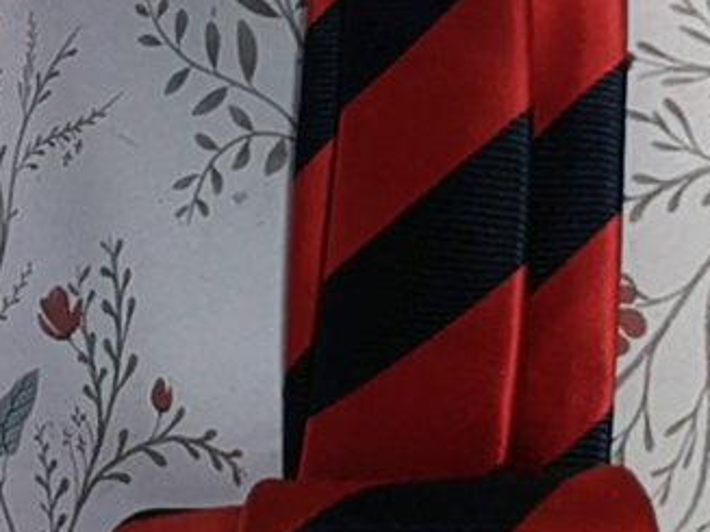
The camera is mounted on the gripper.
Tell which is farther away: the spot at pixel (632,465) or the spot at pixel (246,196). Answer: spot at pixel (246,196)
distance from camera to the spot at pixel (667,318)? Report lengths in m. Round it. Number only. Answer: 0.12
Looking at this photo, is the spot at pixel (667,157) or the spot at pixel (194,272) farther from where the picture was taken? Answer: spot at pixel (194,272)
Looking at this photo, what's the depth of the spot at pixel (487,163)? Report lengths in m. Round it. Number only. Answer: 0.12
